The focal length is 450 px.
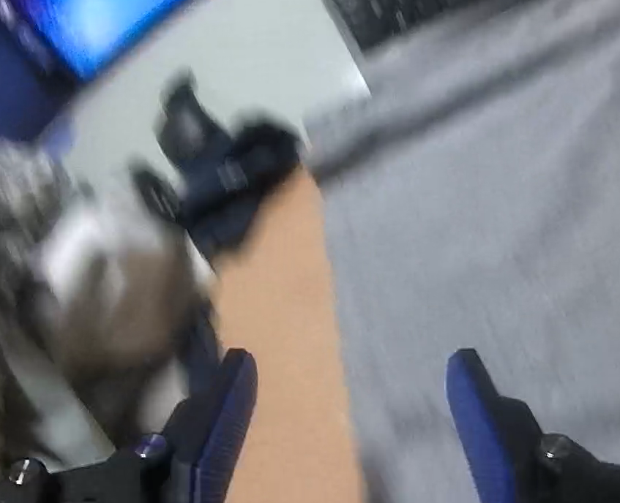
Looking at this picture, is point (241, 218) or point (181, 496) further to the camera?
point (241, 218)

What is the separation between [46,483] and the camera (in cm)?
6.7

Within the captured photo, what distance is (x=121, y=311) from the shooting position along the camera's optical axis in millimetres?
212

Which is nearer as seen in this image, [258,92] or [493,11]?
[493,11]

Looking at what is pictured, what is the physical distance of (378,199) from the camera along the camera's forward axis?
250 millimetres

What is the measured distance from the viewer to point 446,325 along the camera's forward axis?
0.18m

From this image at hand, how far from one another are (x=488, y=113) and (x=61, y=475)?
259mm

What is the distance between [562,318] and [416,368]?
6.4 centimetres

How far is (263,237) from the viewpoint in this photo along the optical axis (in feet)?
0.96

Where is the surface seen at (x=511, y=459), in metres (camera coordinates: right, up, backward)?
(0.037, -0.039, -0.071)

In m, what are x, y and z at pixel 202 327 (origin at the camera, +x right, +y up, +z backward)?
(-0.064, -0.045, -0.259)

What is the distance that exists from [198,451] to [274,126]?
0.25 metres

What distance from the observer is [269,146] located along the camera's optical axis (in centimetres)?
30.1

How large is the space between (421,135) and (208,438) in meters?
0.23

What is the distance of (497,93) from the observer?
242mm

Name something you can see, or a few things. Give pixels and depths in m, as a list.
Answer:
- wooden desk (292,352): 0.225 m
- grey garment (607,219): 0.160 m

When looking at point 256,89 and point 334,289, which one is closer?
point 334,289

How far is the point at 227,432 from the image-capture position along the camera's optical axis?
9.2cm
